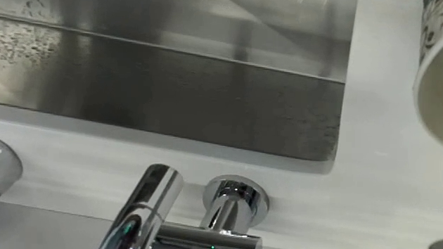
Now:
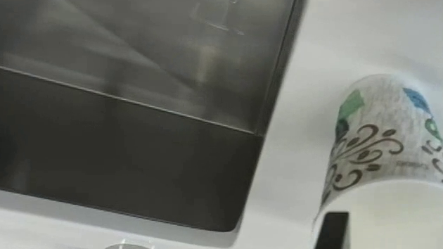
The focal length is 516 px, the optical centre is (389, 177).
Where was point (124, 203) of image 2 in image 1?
[228, 138]
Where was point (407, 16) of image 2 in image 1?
out of view
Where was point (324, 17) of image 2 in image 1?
out of view
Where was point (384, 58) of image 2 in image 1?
out of view
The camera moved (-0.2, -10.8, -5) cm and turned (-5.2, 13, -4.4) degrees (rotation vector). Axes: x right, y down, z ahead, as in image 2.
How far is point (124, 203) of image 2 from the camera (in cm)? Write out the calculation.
Same point in image 1: (228, 138)
Lens distortion: small
With the camera's turn undone = (228, 138) rotated by (5.2, -13, 4.4) degrees = (90, 65)
Shift in y = 65 - 203 = -138 px
Pixels from centre = 65 - 177 = -112 px
Depth = (focal length * move down - pixels from centre * move ahead) / shift = (516 * (-10.8) - (-112) * (-5)) / (-138) = (-5572.8 - 560) / (-138) = -6132.8 / (-138) = 44.4 cm
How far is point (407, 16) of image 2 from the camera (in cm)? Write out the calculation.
Same point in image 1: out of view, so can't triangulate
Depth ~ 30.8 cm
